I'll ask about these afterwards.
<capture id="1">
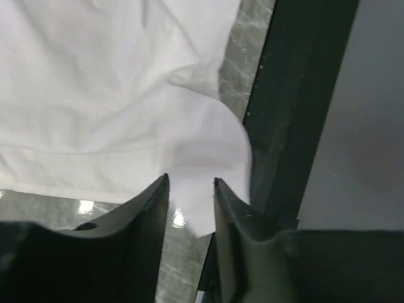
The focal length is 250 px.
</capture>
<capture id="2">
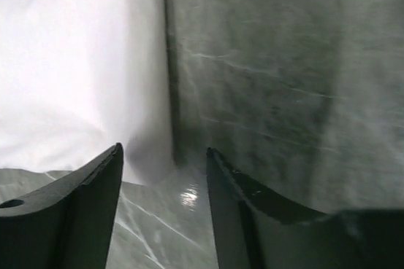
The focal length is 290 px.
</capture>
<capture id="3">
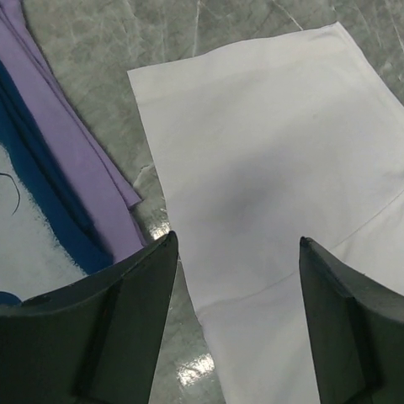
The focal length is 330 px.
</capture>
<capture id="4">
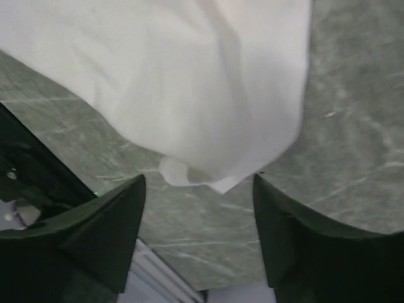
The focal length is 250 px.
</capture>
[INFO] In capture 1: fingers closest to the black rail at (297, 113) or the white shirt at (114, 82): the white shirt
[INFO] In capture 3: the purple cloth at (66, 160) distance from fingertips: 0.161 m
